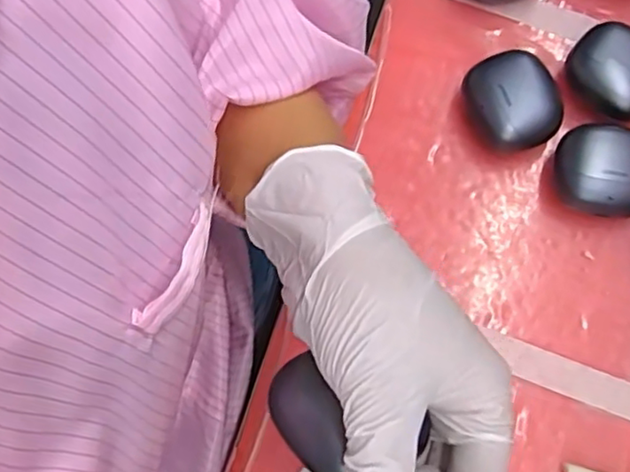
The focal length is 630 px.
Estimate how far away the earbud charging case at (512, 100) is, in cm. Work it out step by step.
Endpoints: (463, 100), (562, 100)
Real size ≈ 5.7 cm
Apparent size = 562 − 463 = 99 px
Depth = focal length × real size / apparent size = 630 × 5.7 / 99 = 36.3 cm
